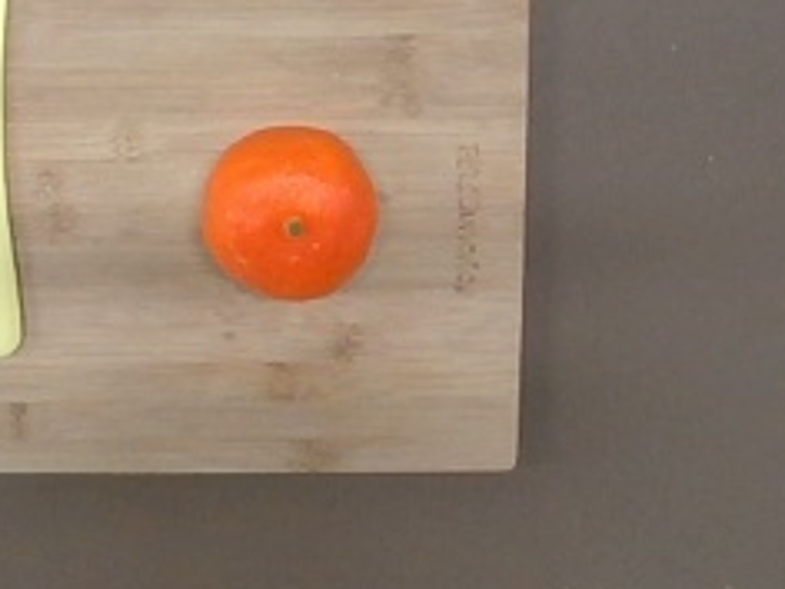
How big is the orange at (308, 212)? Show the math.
Real size ≈ 7.2 cm
Edge pixels: (204, 212), (377, 212)
Size in pixels = 377 - 204 = 173 px
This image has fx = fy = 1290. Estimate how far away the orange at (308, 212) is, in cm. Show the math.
Depth = focal length × real size / size in pixels = 1290 × 7.2 / 173 = 53.7 cm
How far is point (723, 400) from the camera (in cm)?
60.6
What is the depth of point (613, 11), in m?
0.581
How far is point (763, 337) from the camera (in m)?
0.602
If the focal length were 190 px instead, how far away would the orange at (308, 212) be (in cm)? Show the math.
Depth = focal length × real size / size in pixels = 190 × 7.2 / 173 = 7.9 cm
